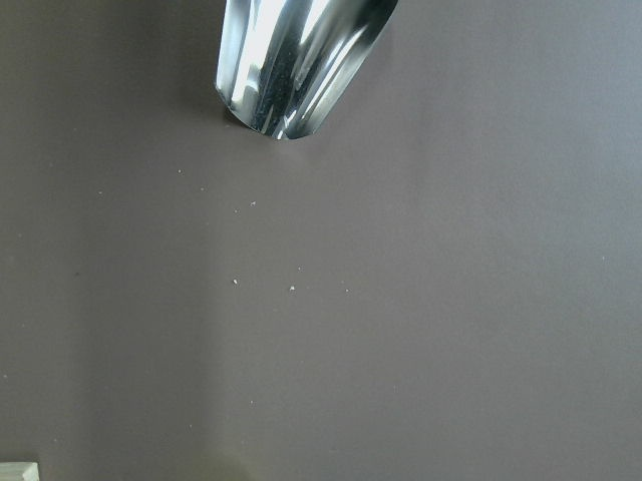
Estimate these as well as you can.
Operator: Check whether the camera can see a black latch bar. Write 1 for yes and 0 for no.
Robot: 0
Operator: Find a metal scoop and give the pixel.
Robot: column 296, row 60
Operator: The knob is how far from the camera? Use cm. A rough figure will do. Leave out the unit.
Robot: Can't see any knob.
